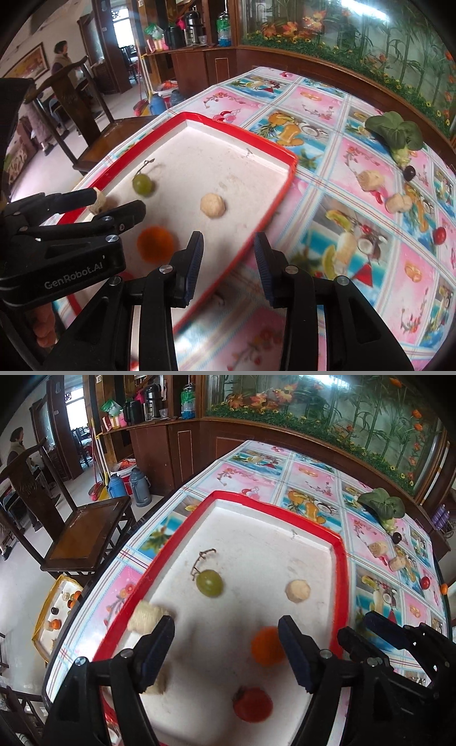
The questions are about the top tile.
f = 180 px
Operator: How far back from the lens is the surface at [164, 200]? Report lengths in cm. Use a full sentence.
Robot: The depth at the surface at [164, 200] is 19.7 cm.
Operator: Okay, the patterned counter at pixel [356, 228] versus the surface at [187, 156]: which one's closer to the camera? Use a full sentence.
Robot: Checking the patterned counter at pixel [356, 228] against the surface at [187, 156], the one with less depth is the patterned counter at pixel [356, 228].
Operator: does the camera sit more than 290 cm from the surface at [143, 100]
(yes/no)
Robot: No.
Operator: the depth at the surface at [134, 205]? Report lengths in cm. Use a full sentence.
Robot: Looking through the camera, the surface at [134, 205] is about 11.9 cm away.
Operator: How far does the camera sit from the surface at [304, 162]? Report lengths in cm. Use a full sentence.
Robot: Relative to the camera, the surface at [304, 162] sits at a depth of 22.2 cm.
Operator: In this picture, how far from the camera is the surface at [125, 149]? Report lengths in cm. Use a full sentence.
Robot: The surface at [125, 149] lies at roughly 25.2 cm from the camera.
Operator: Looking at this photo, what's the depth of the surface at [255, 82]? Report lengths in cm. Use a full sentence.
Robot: The z-distance from the camera to the surface at [255, 82] is 38.8 cm.
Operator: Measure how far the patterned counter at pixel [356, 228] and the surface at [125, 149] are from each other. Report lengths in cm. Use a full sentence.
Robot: The vector from the patterned counter at pixel [356, 228] to the surface at [125, 149] has a length of 35.3 cm.
